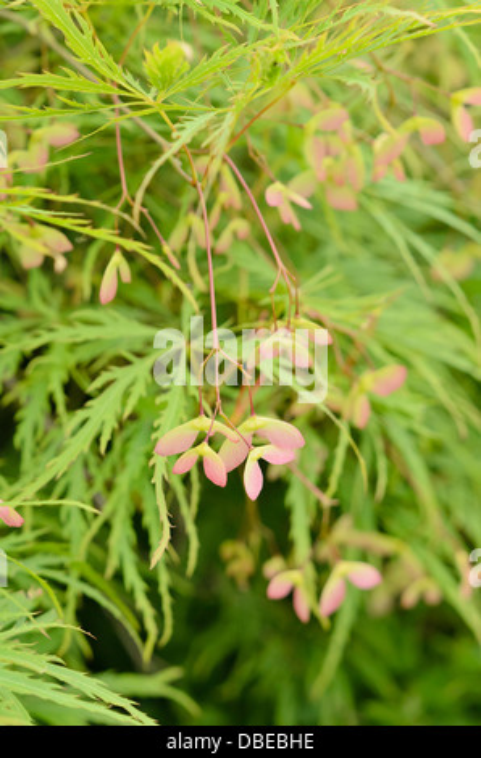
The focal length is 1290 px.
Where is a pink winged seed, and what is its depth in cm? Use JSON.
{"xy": [252, 478], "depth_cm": 41.7}
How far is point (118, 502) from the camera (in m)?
0.533
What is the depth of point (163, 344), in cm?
53.1
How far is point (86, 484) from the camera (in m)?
0.549
